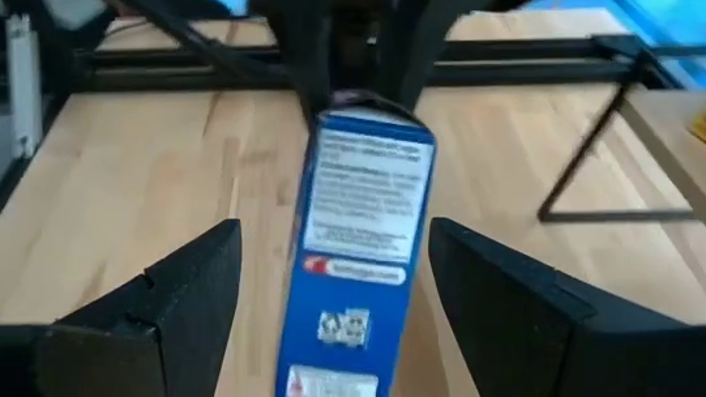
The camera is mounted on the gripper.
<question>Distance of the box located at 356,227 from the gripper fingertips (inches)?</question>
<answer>It measures 1.3 in.</answer>
